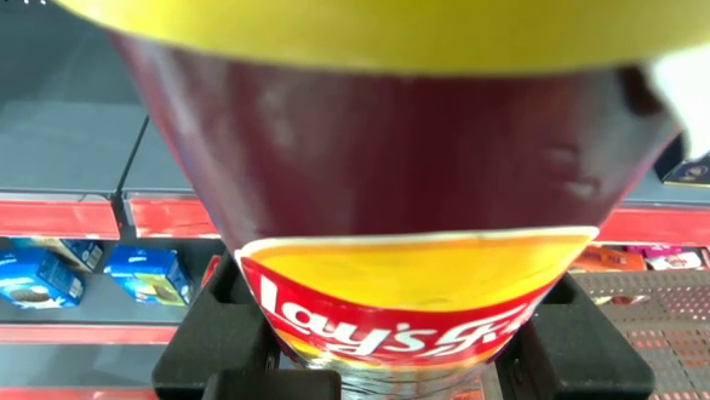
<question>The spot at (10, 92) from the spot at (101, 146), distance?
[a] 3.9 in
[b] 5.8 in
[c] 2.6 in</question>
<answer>b</answer>
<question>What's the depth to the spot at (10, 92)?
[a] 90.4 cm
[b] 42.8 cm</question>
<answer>b</answer>
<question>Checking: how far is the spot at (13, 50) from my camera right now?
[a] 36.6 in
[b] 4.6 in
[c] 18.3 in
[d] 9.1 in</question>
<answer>c</answer>
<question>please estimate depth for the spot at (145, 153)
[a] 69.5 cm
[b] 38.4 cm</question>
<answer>b</answer>
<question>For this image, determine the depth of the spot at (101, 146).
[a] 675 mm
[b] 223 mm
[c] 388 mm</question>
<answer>c</answer>
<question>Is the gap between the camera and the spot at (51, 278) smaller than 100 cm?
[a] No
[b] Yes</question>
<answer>b</answer>
